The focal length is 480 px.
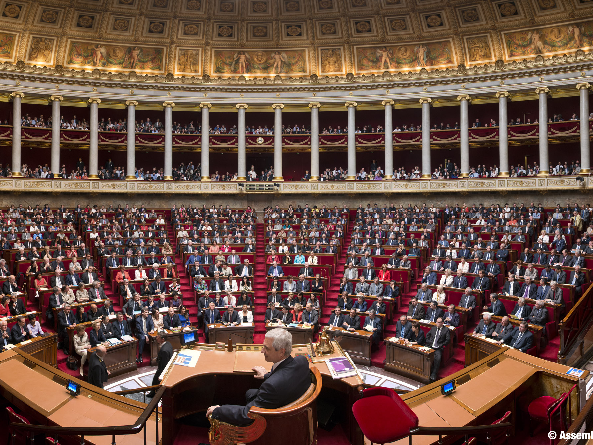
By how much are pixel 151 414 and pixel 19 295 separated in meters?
8.07

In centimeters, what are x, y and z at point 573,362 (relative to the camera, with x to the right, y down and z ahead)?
(549, 279, 991)

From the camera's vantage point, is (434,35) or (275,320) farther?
(434,35)

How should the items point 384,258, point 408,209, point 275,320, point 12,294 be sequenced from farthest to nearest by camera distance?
point 408,209, point 384,258, point 275,320, point 12,294

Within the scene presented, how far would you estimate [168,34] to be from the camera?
2642cm

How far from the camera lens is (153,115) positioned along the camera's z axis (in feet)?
97.2

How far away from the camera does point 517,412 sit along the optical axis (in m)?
6.01

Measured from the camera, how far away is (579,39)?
24714 mm

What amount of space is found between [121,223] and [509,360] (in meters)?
17.5

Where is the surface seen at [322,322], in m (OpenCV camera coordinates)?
(0.74, 2.91, 14.00)

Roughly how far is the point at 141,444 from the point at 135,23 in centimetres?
2567

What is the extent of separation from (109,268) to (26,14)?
17.0 metres

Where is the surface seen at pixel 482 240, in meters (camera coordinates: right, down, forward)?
(6.63, 0.65, 17.58)

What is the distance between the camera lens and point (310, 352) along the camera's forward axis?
262 inches

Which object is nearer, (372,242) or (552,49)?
(372,242)

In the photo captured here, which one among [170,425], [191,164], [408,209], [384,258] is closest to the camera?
[170,425]

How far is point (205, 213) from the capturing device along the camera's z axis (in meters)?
23.3

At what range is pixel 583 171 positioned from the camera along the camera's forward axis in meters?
23.8

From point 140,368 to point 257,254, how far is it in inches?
325

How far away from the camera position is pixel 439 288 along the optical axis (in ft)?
43.6

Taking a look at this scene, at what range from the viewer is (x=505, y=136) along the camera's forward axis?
25840mm

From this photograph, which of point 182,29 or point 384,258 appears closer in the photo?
point 384,258

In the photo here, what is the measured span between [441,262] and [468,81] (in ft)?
46.2
